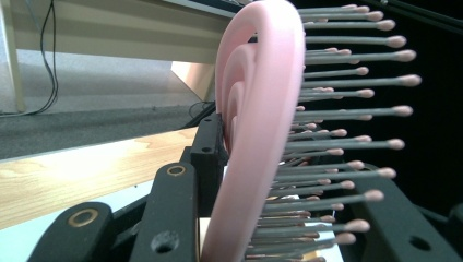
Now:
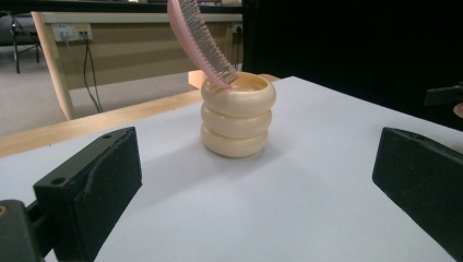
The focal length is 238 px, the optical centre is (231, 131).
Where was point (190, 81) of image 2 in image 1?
[173, 68]
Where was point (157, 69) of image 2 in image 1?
[138, 50]
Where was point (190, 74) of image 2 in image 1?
[174, 63]
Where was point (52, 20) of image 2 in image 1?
out of view
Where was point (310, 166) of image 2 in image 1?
out of view
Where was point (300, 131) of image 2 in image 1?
out of view
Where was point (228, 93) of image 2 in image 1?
out of view
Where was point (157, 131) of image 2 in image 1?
hidden
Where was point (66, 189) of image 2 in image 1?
on the gripper
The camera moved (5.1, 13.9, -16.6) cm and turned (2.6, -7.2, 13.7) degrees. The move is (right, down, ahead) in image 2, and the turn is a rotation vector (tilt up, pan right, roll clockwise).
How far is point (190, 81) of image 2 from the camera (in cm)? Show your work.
In image 1: (173, 68)
Lens distortion: small
Without the rotation = (173, 68) rotated by (-2.6, 7.2, -13.7) degrees = (193, 92)
Parallax in y = 92 - 81 = 11 px
Pixels from centre = 92 - 131 = -39 px
Depth = (focal length * move down - pixels from centre * move ahead) / parallax = (238 * 13.9 - (-39) * (-16.6)) / 11 = (3308.2 - 647.4) / 11 = 2660.8 / 11 = 241.9 cm
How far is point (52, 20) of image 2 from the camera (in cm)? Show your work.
In image 1: out of view, so can't triangulate
Depth: about 116.8 cm
